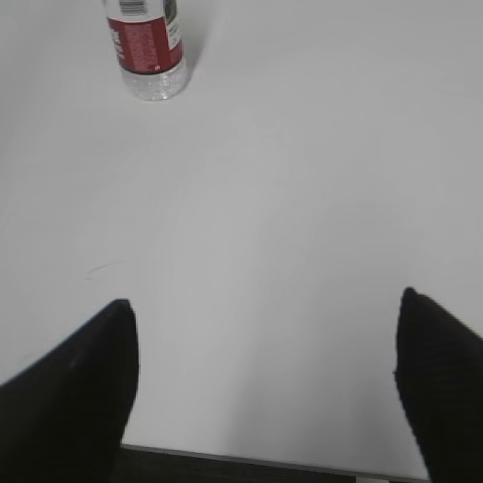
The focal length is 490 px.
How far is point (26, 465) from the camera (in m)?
0.068
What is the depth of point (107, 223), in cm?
40.5
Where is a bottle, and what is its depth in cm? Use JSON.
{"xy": [145, 25], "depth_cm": 42.6}
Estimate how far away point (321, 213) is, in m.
0.414
